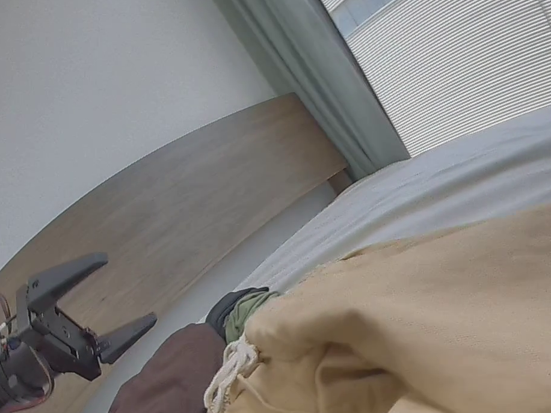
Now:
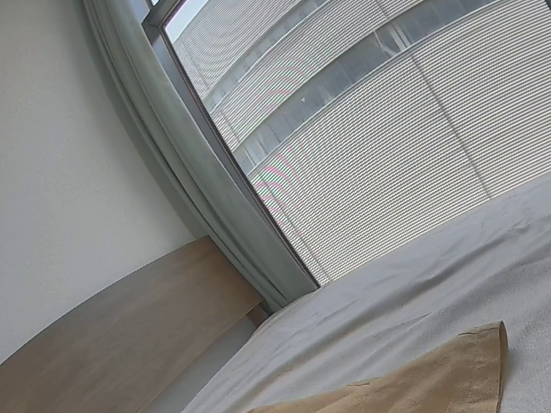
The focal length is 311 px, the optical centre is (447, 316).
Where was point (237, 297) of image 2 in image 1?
[321, 159]
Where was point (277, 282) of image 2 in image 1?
[367, 147]
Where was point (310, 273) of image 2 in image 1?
[402, 142]
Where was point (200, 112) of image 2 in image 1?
out of view
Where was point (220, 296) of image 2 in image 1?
[304, 156]
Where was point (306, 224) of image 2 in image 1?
[406, 87]
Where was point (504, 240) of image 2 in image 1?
out of view
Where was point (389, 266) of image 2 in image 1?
[514, 130]
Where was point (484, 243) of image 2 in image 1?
out of view
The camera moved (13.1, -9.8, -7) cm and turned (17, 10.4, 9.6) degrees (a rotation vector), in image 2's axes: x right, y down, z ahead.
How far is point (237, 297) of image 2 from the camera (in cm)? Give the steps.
Same point in image 1: (321, 159)
Lens distortion: too large to triangulate
Depth by eye ≈ 117.9 cm
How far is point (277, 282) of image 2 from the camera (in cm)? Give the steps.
Same point in image 1: (367, 147)
Lens distortion: too large to triangulate
Depth by eye ≈ 122.5 cm
